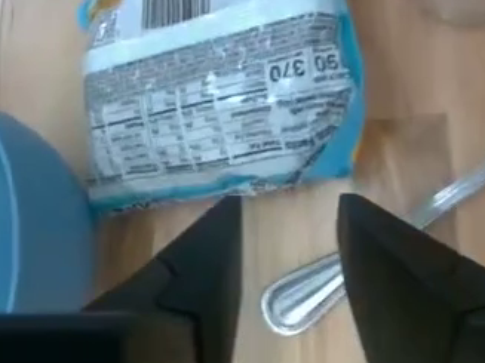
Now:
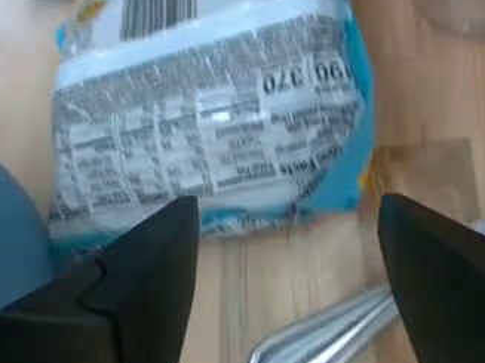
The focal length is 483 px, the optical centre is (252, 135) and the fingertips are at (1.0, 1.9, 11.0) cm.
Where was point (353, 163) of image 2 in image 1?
[346, 139]
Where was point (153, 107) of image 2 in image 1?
[175, 92]
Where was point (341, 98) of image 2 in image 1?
[337, 86]
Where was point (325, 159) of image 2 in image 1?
[323, 137]
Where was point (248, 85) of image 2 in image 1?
[257, 74]
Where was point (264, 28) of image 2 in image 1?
[270, 24]
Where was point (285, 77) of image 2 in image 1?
[289, 68]
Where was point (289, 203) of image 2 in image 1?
[294, 171]
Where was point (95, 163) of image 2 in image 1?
[127, 139]
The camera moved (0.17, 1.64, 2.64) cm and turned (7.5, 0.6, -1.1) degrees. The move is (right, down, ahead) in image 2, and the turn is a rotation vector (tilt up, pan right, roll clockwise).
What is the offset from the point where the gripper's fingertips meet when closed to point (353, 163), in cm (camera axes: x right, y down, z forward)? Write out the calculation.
In image 1: (346, 139)
Lens distortion: small
With the camera's turn undone = (346, 139) rotated by (-7.5, -0.6, 1.1) degrees = (341, 204)
Shift in y = 204 - 163 = 41 px
Pixels from centre = 204 - 135 = 69 px
Depth = (focal length × move down - pixels from centre × move ahead) / shift = (483 × 1.64 - 69 × 2.64) / 41 = (792.12 - 182.16) / 41 = 609.96 / 41 = 14.9 cm
Right of the camera = (x - centre x) × depth / focal length = (353 - 252) × 14.9 / 483 = 3.1 cm
Down from the camera = (y - centre y) × depth / focal length = (163 - 135) × 14.9 / 483 = 0.9 cm
From the fingertips = (right, down, depth) - fingertips = (3.1, 0.9, 14.9) - (1.0, 1.9, 11.0) = (2.1, -1.0, 3.9) cm
Would closing now pinch that exact spot? no
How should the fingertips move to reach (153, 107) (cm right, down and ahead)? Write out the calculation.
In image 1: (175, 92)
Lens distortion: small
With the camera's turn undone = (175, 92) rotated by (-7.5, -0.6, 1.1) degrees = (170, 154)
Shift in y = 154 - 107 = 47 px
Pixels from centre = 154 - 135 = 19 px
Depth = (focal length × move down - pixels from centre × move ahead) / shift = (483 × 1.64 - 19 × 2.64) / 47 = (792.12 - 50.16) / 47 = 741.96 / 47 = 15.8 cm
Right of the camera = (x - centre x) × depth / focal length = (153 - 252) × 15.8 / 483 = -3.2 cm
Down from the camera = (y - centre y) × depth / focal length = (107 - 135) × 15.8 / 483 = -0.9 cm
From the fingertips = (right, down, depth) - fingertips = (-3.2, -0.9, 15.8) - (1.0, 1.9, 11.0) = (-4.2, -2.8, 4.8) cm
Would closing now pinch that exact spot? no
